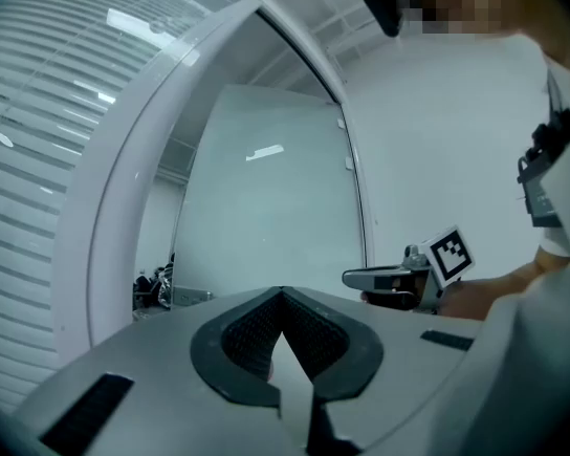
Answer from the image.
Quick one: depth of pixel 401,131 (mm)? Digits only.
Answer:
848
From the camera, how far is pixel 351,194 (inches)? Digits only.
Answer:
29.0
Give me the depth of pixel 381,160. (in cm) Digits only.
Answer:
93.2
